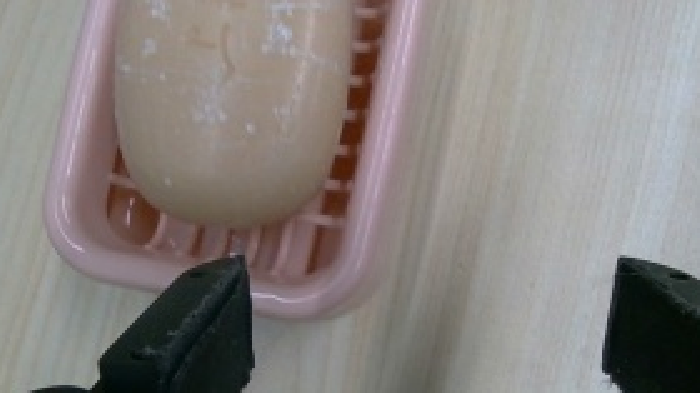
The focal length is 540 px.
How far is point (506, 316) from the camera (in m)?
0.158
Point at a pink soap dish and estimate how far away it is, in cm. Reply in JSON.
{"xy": [306, 289], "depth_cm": 13.0}
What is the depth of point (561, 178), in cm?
16.0
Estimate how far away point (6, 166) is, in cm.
17.1
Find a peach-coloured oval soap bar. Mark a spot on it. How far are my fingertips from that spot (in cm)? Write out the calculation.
Where the fingertips would meet: pixel (428, 294), depth ≈ 11.4 cm
Peach-coloured oval soap bar: pixel (233, 41), depth ≈ 12.2 cm
Ahead = object depth − fingertip depth = 12.2 − 11.4 = 0.8 cm
Right of the fingertips ≈ -4.3 cm
Down from the fingertips ≈ -5.6 cm
Total distance = √(ahead² + right² + down²) = √(0.8² + (-4.3)² + (-5.6)²) = 7.1 cm
